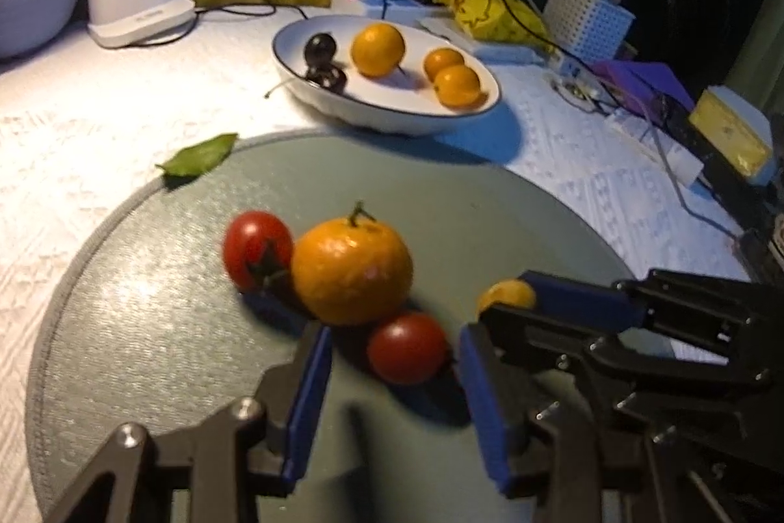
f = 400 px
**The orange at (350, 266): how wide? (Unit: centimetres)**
4.1cm or so.

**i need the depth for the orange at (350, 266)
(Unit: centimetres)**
Maybe 12.9cm.

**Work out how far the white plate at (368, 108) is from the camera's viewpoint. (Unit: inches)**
It's 8.7in away.

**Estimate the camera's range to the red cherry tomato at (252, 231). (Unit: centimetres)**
Depth: 13.8cm.

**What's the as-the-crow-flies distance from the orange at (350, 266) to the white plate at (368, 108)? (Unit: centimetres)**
Around 12.4cm, point to point.

